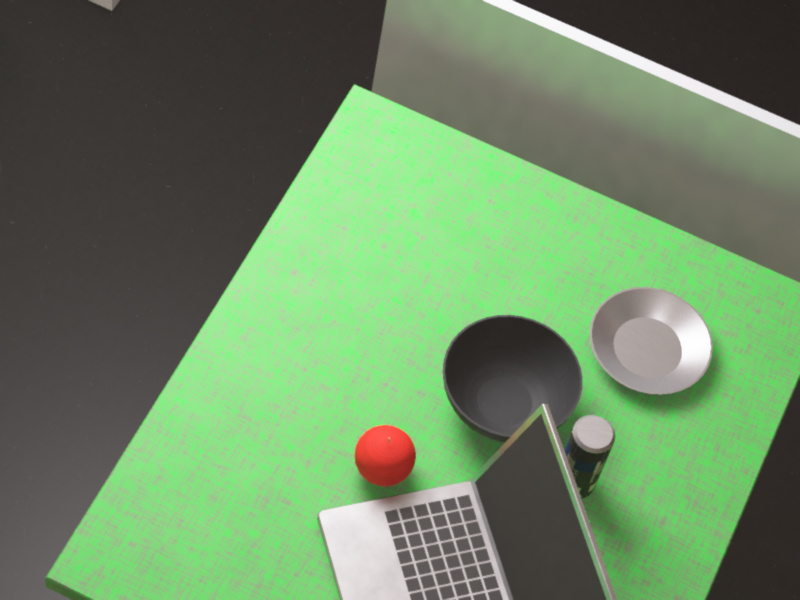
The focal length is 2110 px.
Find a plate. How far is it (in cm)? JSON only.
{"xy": [651, 340], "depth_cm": 281.6}
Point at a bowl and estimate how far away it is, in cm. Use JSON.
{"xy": [510, 374], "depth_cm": 276.1}
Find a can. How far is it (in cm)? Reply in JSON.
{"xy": [589, 451], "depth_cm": 257.0}
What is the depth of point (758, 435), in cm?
276.2
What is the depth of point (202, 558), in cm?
257.8
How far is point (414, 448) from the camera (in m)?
2.635
